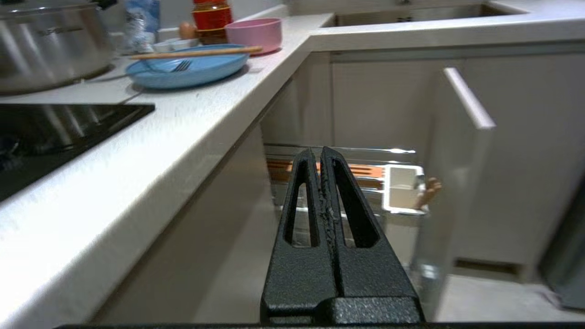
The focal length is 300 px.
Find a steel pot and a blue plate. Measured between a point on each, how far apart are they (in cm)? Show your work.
Steel pot: at (55, 45), depth ≈ 49.7 cm
Blue plate: at (149, 72), depth ≈ 44.6 cm
Difference in the image plane ≈ 19.3 cm
Depth difference = 49.7 − 44.6 = 5.1 cm
Total distance = √(difference in the image plane² + depth difference²) = √(19.3² + 5.1²) = 20.0 cm
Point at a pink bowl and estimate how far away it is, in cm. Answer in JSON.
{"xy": [257, 32], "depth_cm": 55.6}
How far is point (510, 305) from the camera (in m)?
0.930
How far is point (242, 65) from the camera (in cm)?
46.8
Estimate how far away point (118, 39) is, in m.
0.777
